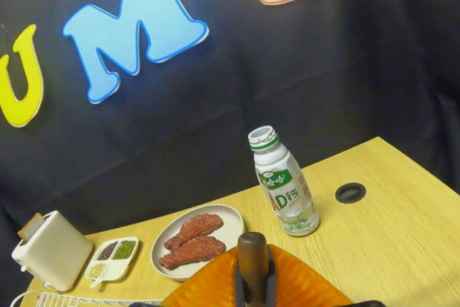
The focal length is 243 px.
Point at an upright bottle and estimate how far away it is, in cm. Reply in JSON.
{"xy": [285, 183], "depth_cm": 31.4}
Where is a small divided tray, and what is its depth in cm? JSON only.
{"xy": [113, 259], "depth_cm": 43.2}
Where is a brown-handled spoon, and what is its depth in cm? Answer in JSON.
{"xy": [252, 261], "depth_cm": 10.0}
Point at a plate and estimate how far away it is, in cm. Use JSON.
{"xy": [173, 229], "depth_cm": 47.3}
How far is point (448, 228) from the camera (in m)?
0.243
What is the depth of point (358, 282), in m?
0.243
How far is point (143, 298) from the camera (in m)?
0.321
